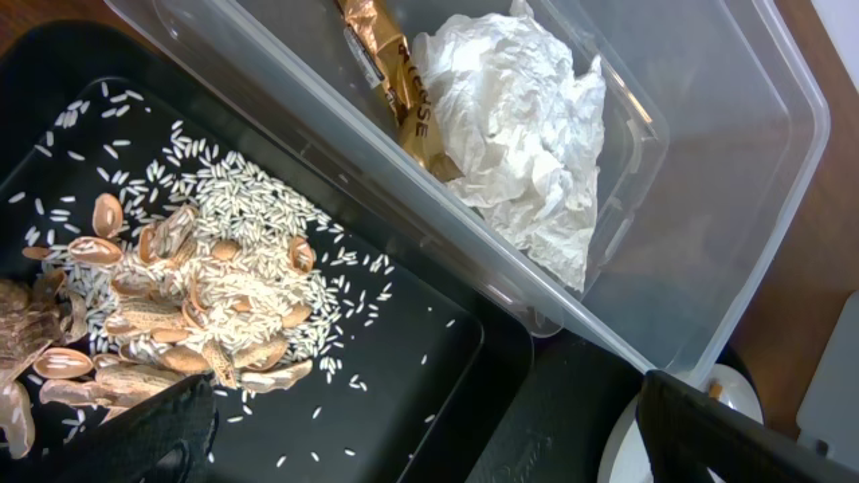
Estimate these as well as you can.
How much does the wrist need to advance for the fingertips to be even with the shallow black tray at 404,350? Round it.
approx. 0.14 metres
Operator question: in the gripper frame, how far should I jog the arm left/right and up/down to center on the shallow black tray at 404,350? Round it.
0.02 metres left; 0.10 metres down
